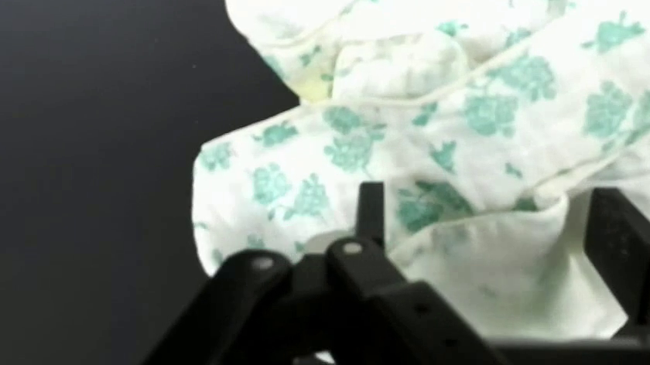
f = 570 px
Need to know the nearer one: the spot at pixel (217, 39) or the spot at pixel (521, 156). Answer in JSON.
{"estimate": "spot at pixel (521, 156)"}
How far into the scene is the spot at pixel (70, 36), counting from the camera? Give it in metres. Answer in JSON.
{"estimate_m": 0.208}
If you measured from the camera, would the spot at pixel (427, 312) or the spot at pixel (214, 161) be closer? Answer in JSON.
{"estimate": "spot at pixel (427, 312)"}
